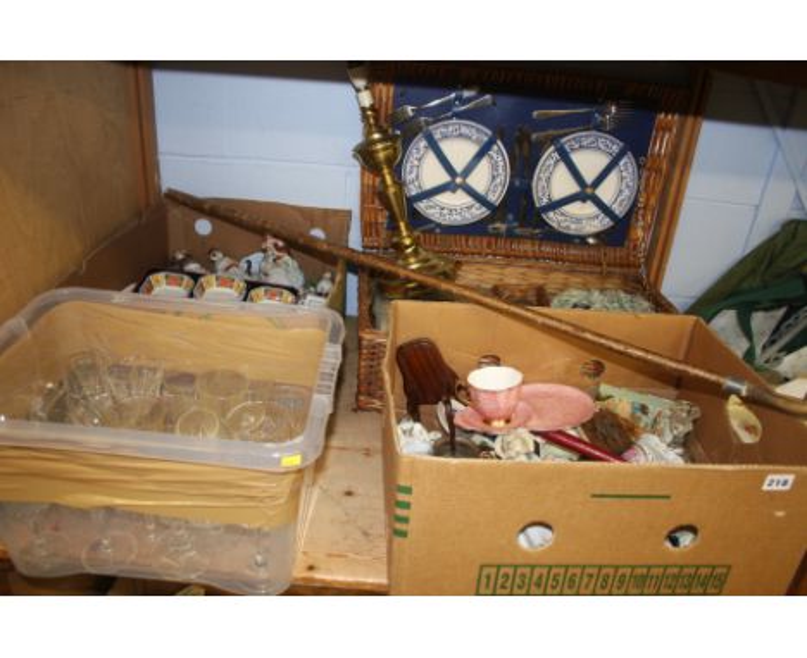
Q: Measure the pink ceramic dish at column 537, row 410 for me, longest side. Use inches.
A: Approximately 8.0 in
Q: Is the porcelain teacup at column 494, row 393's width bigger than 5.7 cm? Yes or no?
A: Yes
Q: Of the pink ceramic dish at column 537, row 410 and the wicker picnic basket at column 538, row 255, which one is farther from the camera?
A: The wicker picnic basket
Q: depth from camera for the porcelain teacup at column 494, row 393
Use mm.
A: Approximately 1239 mm
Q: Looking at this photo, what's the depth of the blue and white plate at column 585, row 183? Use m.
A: Approximately 1.542 m
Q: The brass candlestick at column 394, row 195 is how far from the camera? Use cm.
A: Approximately 145.8 cm
